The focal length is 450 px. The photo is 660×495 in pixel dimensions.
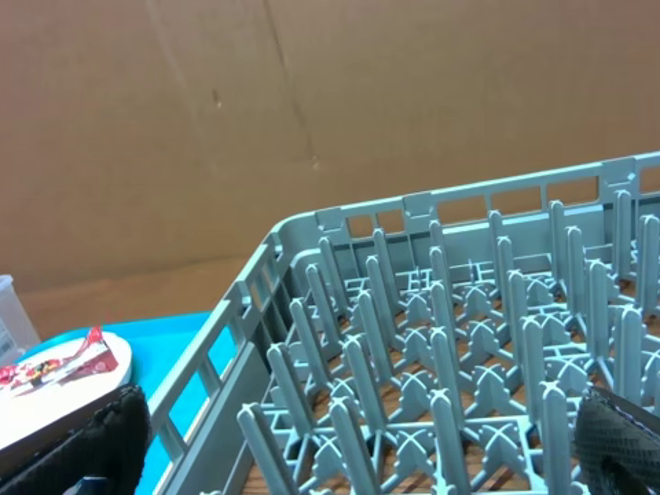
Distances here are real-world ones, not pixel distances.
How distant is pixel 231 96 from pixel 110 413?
55.7cm

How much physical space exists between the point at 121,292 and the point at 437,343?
58.3 centimetres

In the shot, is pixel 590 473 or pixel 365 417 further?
pixel 365 417

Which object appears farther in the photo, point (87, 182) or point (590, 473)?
point (87, 182)

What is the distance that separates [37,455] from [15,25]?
723mm

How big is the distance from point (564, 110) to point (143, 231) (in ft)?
2.040

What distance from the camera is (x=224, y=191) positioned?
0.654 m

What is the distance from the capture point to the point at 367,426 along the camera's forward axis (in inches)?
11.98

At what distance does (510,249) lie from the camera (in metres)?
0.416

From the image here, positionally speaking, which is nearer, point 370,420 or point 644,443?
point 644,443

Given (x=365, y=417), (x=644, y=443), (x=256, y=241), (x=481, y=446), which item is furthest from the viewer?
(x=256, y=241)

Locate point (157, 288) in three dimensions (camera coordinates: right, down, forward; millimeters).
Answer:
(-254, 60, 678)

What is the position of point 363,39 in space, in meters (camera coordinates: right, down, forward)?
(0.040, -0.246, 0.524)

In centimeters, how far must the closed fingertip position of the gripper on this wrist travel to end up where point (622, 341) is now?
20.8

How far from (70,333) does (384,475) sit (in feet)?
1.476

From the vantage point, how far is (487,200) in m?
0.426

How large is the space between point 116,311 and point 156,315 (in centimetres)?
8.3

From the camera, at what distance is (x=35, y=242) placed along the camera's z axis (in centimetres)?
78.2

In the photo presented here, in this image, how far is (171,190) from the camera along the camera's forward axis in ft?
2.203

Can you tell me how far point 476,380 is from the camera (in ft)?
1.033

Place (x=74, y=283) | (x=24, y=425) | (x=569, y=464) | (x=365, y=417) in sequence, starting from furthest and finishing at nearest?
1. (x=74, y=283)
2. (x=24, y=425)
3. (x=365, y=417)
4. (x=569, y=464)

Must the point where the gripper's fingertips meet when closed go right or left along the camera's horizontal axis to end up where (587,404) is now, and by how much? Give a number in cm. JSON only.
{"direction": "right", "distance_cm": 4.6}

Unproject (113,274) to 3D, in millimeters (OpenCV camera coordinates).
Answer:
(-362, 45, 773)

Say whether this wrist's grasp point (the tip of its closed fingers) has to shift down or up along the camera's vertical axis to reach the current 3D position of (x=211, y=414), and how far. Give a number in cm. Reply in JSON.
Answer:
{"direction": "down", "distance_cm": 7.4}

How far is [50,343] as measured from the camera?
0.543 meters

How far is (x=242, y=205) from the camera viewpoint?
25.92 inches

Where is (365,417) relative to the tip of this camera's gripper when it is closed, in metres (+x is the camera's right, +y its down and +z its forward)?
(0.020, 0.089, 0.229)
